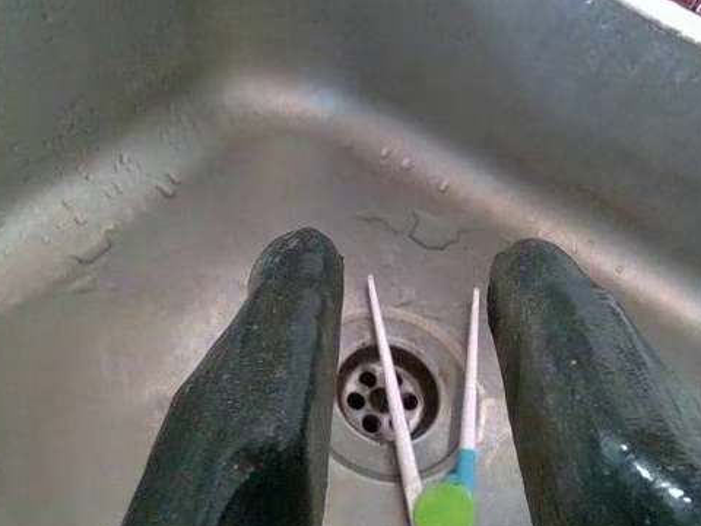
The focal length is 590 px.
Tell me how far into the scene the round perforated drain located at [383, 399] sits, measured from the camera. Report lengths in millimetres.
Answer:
280
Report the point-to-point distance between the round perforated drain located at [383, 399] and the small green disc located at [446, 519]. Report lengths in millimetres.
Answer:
60
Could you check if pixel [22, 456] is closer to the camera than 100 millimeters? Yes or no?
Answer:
No
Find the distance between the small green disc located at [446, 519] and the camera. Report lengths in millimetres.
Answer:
248
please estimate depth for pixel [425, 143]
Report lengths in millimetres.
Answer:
336
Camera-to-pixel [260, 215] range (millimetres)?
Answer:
325
